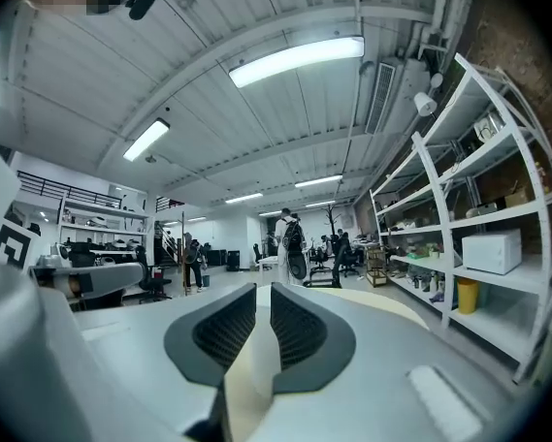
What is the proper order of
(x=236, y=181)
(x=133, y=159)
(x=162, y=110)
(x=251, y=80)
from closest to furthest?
(x=251, y=80) < (x=162, y=110) < (x=133, y=159) < (x=236, y=181)

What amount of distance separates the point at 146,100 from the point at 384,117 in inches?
125.40

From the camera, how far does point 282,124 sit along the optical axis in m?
2.089

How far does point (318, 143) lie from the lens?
237.0 cm

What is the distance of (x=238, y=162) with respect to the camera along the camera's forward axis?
2.839m

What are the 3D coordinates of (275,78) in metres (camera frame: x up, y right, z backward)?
(1.667, 0.023, -1.292)

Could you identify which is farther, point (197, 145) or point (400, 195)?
point (400, 195)

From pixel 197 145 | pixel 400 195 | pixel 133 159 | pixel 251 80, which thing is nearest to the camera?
pixel 251 80

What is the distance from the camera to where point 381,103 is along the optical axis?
4.502 ft

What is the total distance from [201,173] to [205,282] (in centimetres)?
281.2

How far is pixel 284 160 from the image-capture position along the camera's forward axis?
3191mm

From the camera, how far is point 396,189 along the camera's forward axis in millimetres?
2608

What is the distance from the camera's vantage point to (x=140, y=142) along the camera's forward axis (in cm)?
137.3

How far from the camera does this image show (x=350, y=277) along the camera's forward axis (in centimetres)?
349.2

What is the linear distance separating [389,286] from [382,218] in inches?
56.92

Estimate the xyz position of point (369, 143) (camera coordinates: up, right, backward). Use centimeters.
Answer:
(162.5, 202.8, -267.3)

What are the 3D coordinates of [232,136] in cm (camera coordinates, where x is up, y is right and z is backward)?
(144.2, -72.4, -219.9)

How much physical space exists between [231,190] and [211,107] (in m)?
2.970

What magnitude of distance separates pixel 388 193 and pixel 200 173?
14.316 feet

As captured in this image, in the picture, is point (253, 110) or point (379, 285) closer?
point (253, 110)

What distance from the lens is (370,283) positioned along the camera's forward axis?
9.065ft

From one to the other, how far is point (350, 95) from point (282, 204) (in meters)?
3.762

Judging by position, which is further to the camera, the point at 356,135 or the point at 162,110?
the point at 356,135
